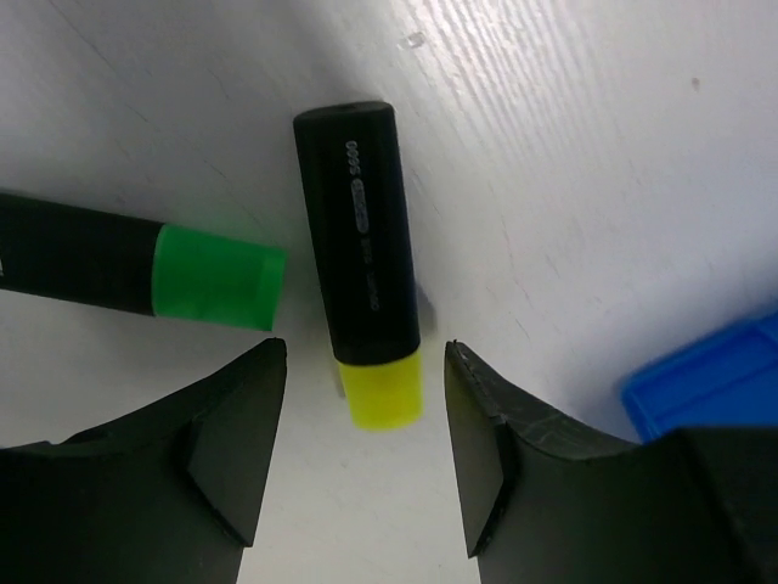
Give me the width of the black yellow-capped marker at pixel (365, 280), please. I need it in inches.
1.0
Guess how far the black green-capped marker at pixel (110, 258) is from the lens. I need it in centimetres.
11.6
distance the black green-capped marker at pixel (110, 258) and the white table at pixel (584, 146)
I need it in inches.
5.0
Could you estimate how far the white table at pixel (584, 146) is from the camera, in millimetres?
128
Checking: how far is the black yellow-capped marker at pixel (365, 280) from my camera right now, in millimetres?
129
